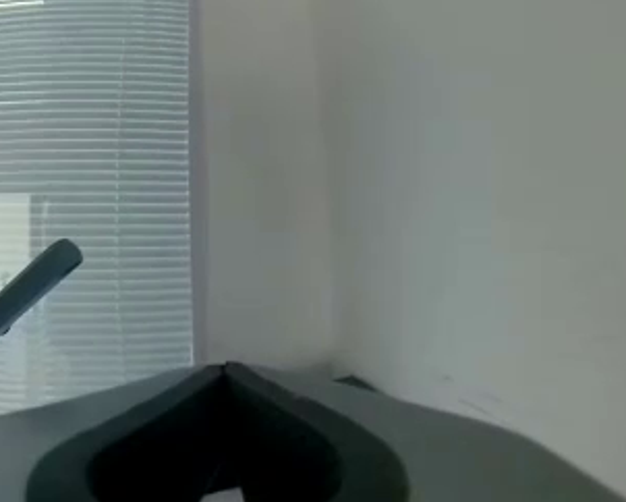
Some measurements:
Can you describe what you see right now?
I see the corner of a room with plain pale walls, a window with blinds on the left, a dark rounded bar poking in from the left edge, and a dark, curved shape along the bottom.

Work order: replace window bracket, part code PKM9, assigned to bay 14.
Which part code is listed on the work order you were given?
PKM9

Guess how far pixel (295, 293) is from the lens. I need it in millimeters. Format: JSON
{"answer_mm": 670}

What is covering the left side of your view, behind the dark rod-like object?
Horizontal window blinds

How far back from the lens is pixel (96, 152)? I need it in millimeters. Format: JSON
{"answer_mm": 497}

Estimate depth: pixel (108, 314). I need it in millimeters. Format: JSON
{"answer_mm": 522}

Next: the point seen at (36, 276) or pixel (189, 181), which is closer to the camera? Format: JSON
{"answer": "point seen at (36, 276)"}

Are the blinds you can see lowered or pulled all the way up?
Lowered

